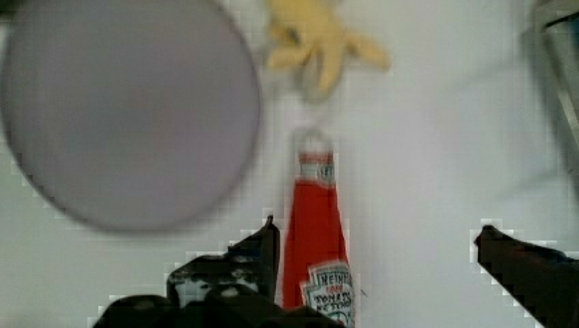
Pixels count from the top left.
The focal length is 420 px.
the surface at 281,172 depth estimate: 40 centimetres
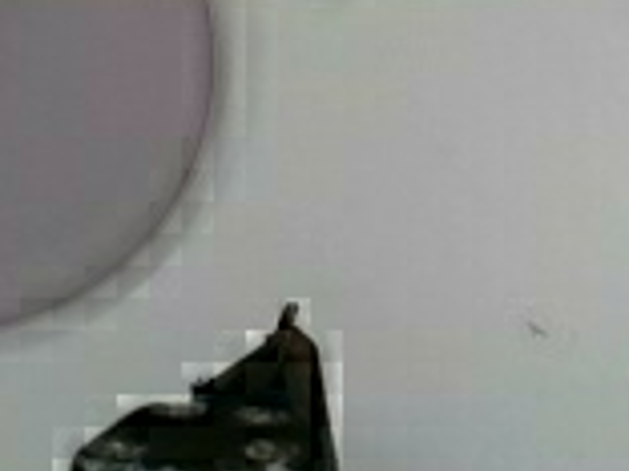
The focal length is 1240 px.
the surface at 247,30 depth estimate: 55 centimetres
